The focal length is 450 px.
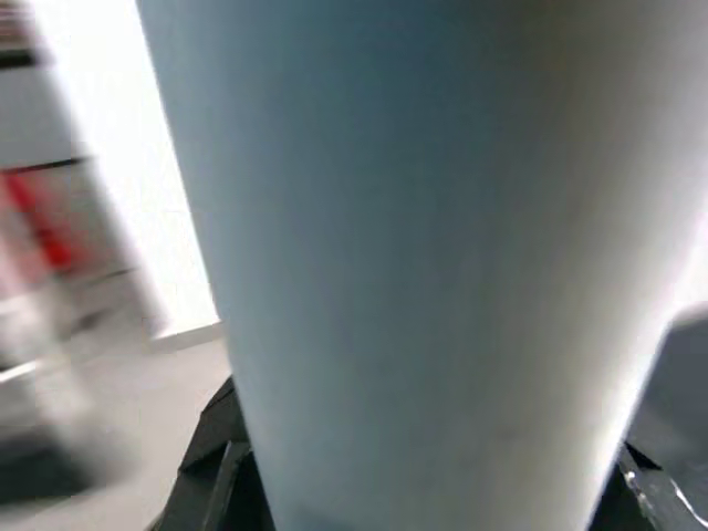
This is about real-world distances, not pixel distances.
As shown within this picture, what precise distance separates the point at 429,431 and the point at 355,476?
14 mm

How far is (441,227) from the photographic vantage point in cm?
4.6

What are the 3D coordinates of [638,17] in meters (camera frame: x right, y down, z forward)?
(0.027, -0.023, 0.042)

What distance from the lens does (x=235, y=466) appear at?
0.221 feet

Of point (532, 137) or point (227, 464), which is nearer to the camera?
point (532, 137)

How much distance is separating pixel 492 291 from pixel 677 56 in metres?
0.03

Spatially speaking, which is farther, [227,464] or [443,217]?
[227,464]

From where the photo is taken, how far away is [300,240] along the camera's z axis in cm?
4.9

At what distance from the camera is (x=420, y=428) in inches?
2.22

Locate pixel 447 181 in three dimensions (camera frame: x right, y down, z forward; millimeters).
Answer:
(9, -8, 45)

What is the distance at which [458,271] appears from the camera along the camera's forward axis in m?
0.05

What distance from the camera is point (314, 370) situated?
0.06 m

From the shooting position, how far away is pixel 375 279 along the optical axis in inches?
1.90

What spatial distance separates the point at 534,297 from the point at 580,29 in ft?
0.09

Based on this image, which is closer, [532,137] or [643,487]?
[532,137]

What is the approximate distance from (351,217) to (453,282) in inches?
0.52

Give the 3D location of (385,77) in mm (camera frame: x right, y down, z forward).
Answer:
(3, -18, 43)

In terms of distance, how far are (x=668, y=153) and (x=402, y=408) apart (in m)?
0.04

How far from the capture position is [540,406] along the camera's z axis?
0.06 meters

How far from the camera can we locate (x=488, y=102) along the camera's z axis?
44 mm
